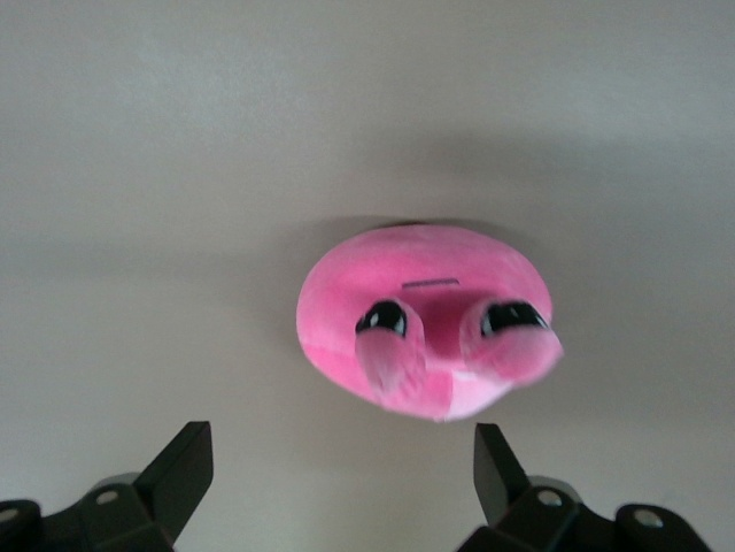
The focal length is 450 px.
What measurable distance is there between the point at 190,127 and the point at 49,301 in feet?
0.70

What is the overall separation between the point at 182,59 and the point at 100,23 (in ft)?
0.20

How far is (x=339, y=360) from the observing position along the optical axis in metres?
0.31

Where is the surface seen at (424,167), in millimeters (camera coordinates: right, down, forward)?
(45, -95, 374)

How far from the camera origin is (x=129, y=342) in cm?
42.6

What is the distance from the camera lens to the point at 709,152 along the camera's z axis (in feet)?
1.22

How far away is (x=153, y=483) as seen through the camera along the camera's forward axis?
114 mm

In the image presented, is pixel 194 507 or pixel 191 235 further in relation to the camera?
pixel 191 235

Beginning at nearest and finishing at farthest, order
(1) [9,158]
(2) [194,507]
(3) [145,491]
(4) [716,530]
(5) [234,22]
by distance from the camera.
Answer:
(3) [145,491] → (2) [194,507] → (5) [234,22] → (1) [9,158] → (4) [716,530]

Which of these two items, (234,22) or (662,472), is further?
(662,472)

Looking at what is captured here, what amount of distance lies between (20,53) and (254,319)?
0.28 m

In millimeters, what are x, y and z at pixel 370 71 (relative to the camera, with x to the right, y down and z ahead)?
(-1, -164, 348)

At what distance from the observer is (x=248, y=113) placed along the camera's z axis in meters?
0.36

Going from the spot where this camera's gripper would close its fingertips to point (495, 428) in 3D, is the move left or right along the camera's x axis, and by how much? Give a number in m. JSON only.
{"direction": "right", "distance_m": 0.050}

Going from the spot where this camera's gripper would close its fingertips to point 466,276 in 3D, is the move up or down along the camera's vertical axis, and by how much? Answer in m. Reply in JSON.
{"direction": "up", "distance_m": 0.065}

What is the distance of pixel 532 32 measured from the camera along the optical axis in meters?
0.34

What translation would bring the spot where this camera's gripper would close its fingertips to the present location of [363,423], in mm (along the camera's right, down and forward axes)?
(2, 86, 298)

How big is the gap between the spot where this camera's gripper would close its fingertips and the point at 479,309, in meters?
0.13

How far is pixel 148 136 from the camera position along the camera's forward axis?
36.2cm

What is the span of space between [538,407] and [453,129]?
0.29m

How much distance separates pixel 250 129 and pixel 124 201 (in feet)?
0.42

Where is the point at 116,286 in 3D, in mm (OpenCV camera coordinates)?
(-234, 5, 406)

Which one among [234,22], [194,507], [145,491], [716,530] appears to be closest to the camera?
[145,491]

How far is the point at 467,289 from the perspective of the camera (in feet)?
0.94

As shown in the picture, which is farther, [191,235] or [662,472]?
[662,472]

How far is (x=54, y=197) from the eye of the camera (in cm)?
37.7

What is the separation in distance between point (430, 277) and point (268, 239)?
16.9 centimetres
